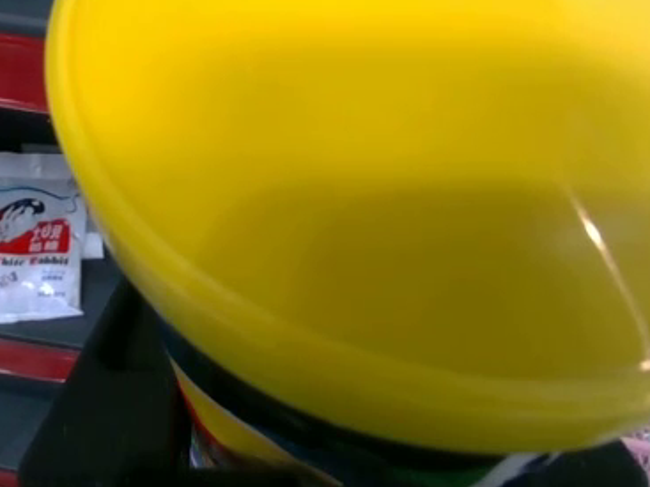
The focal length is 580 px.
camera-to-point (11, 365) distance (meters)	0.63
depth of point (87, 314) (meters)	0.64
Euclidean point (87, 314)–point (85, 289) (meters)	0.03
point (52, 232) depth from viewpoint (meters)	0.64
